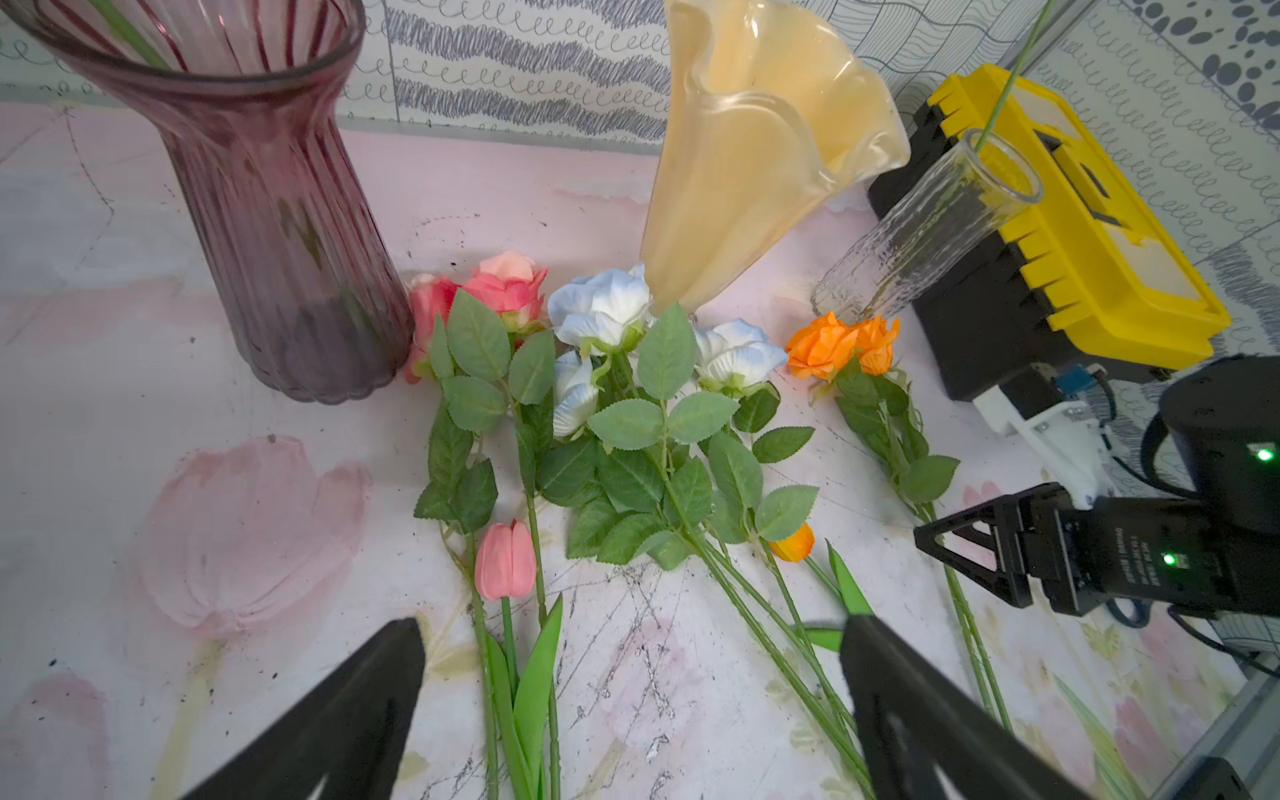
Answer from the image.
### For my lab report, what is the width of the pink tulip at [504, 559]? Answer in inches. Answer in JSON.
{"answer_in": 1.4}

